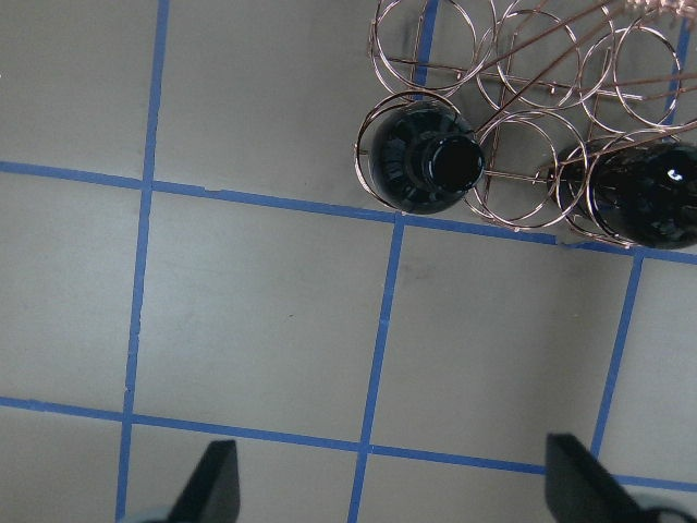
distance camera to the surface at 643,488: 53 cm
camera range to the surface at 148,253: 49 cm
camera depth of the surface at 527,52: 47 cm
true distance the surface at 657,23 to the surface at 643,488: 47 cm
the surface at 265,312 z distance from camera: 50 cm
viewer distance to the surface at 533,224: 49 cm
